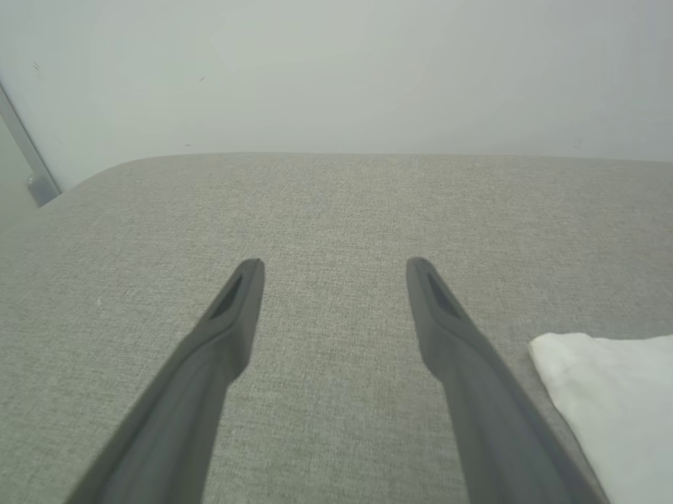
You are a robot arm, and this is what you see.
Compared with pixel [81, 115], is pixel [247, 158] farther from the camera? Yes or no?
No.
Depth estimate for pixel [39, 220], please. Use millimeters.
343 mm.
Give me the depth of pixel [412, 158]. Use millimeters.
379 mm.
